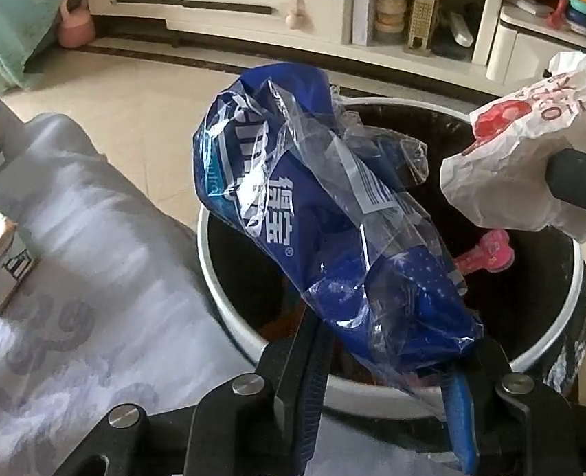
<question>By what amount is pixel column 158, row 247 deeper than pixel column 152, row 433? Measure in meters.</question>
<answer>0.16</answer>
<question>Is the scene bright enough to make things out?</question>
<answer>Yes, it's well lit.</answer>
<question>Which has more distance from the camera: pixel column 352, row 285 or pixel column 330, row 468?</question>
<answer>pixel column 330, row 468</answer>
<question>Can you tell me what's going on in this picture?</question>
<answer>A dark gripper is near a crumpled shiny wrapper above a round, dark-lined container, with pale fabric on the left and another gripper holding a white and red wrapper on the right.</answer>
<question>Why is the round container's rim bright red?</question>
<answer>It isn't red; the rim is whitish.</answer>
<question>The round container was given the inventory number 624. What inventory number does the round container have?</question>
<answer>624</answer>
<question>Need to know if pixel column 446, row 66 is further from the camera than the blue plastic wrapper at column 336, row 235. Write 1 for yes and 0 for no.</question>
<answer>1</answer>
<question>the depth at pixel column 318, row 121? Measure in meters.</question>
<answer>0.10</answer>
